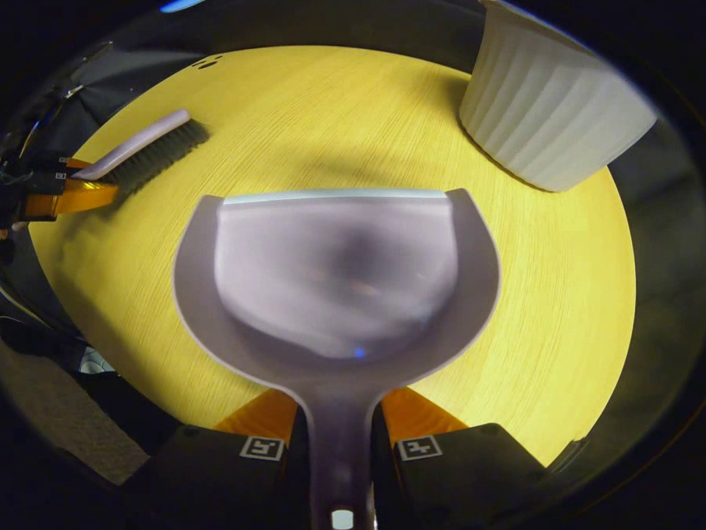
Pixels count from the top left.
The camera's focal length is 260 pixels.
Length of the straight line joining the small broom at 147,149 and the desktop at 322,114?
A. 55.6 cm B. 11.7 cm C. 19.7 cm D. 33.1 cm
C. 19.7 cm
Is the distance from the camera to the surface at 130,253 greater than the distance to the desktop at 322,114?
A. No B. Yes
A. No
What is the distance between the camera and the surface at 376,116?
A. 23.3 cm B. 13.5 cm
A. 23.3 cm
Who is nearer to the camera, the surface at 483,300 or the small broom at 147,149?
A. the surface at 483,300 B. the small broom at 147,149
A. the surface at 483,300
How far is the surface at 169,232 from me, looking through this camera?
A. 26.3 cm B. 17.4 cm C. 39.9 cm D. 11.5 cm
B. 17.4 cm
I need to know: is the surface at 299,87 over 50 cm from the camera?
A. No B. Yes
A. No
